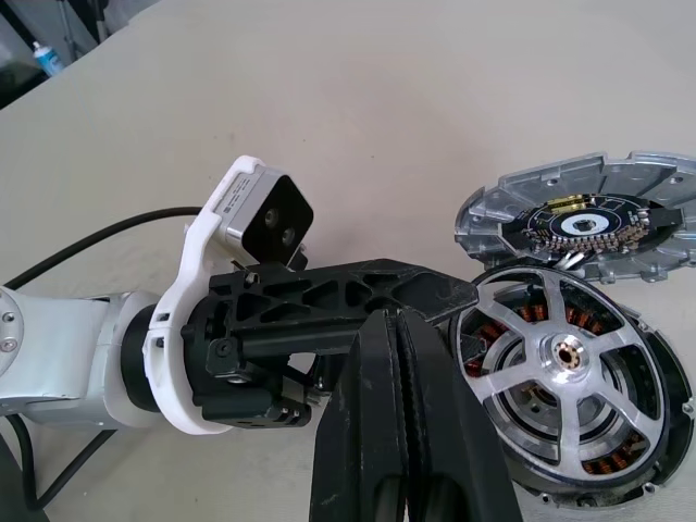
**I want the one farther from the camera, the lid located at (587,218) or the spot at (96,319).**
The spot at (96,319)

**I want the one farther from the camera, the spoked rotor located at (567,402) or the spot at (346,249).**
The spot at (346,249)

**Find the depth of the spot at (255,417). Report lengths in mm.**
Around 144 mm

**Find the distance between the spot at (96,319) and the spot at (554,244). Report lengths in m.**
Around 0.191 m

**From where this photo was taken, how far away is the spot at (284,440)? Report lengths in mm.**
Around 210 mm

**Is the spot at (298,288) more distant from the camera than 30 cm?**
Nope

